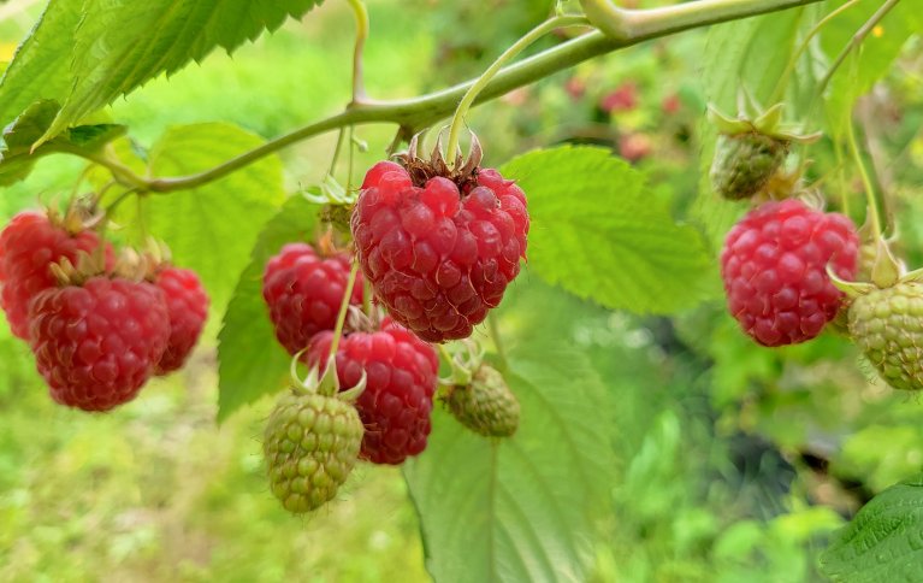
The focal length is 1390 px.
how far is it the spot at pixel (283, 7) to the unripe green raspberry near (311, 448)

Roughly 6.3 cm

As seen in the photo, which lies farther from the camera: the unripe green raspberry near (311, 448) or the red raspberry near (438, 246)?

The unripe green raspberry

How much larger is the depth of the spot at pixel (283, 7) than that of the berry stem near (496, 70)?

Roughly 2.6 cm

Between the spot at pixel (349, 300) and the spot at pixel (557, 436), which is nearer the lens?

The spot at pixel (349, 300)

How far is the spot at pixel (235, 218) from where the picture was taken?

Roughly 26.7 cm

